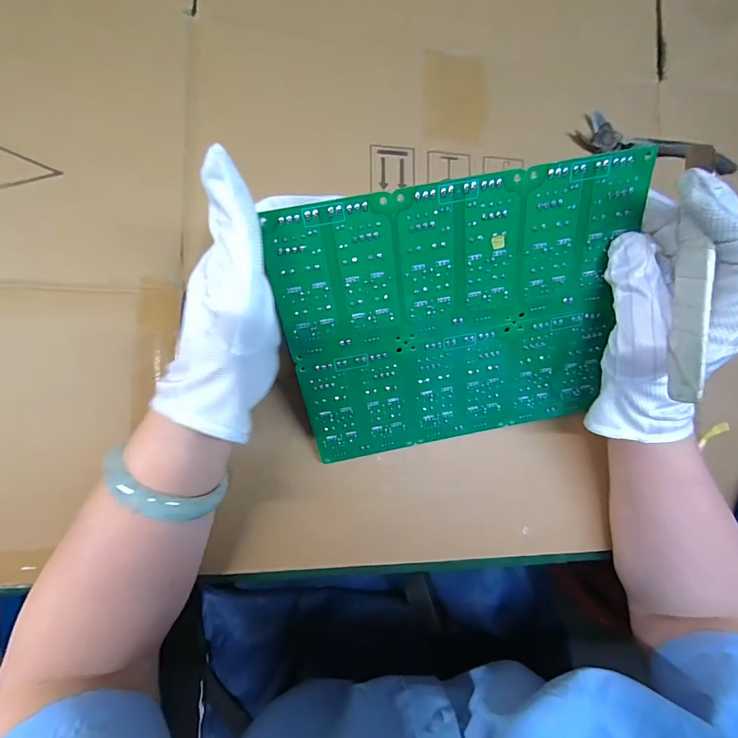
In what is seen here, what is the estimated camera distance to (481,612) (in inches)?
15.61

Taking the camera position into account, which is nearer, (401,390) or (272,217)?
(272,217)

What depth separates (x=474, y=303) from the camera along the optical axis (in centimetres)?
23.8

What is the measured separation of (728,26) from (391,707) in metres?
0.636

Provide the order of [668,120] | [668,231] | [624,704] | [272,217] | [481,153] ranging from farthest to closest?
1. [668,120]
2. [481,153]
3. [624,704]
4. [668,231]
5. [272,217]

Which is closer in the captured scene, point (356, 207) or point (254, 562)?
point (356, 207)

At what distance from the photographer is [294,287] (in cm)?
21.9

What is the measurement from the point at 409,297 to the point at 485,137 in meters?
0.189

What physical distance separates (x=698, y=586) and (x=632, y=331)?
208 millimetres

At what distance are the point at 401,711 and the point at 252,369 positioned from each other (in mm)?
262

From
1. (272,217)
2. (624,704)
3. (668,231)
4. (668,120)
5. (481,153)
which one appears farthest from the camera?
(668,120)

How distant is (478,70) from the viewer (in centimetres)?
32.6

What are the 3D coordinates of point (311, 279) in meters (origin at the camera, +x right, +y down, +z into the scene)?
(-0.032, -0.049, 0.218)

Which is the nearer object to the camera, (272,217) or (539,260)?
(272,217)

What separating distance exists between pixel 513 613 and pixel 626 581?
0.127 m

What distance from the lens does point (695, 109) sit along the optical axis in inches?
13.83

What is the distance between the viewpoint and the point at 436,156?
318 mm

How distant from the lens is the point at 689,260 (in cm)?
20.8

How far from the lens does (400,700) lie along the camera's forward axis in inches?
11.23

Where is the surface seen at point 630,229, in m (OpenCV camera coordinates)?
(0.148, -0.079, 0.224)

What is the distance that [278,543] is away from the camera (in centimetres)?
30.0

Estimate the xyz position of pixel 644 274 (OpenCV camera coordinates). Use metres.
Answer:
(0.154, -0.053, 0.221)

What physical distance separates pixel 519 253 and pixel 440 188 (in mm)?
60
